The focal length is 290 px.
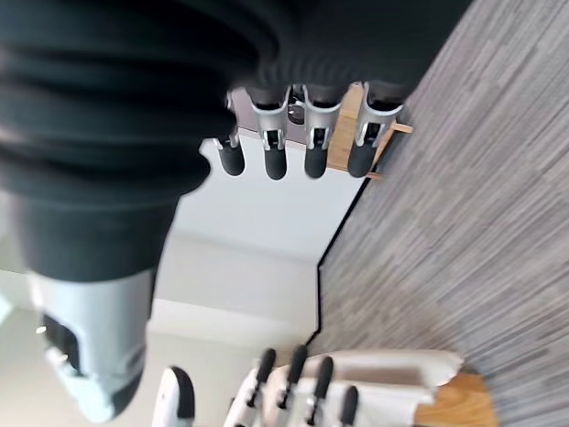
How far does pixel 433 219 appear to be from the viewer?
1.043 meters

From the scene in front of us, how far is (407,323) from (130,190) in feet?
3.804

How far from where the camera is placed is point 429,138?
1184mm

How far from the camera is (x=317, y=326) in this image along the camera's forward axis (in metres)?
1.973

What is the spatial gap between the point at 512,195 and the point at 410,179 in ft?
1.480

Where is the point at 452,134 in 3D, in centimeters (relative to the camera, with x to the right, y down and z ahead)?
(58.6, -27.6, 106.3)

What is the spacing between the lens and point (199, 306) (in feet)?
6.160

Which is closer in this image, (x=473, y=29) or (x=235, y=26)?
(x=235, y=26)

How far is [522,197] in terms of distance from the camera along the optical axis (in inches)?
30.64

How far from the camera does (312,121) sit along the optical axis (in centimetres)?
16.6

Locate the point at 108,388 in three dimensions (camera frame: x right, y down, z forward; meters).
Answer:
(-0.098, 0.098, 0.153)

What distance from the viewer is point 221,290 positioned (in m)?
1.997

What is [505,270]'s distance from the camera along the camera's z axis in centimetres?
77.6

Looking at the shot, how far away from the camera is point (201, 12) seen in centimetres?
5.5

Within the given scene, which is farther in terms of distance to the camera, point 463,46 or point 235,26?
point 463,46

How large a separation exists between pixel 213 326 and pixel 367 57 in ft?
7.231

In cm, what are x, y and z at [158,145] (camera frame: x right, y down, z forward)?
(-2.7, -1.4, 6.1)

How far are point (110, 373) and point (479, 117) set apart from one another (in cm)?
114.4

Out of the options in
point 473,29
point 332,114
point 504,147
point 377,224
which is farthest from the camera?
point 377,224

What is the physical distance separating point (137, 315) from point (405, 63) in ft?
0.449

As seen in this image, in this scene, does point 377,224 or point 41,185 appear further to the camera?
point 377,224

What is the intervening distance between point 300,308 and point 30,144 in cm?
216.2

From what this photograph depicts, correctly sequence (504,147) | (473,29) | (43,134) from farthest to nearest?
(473,29) → (504,147) → (43,134)
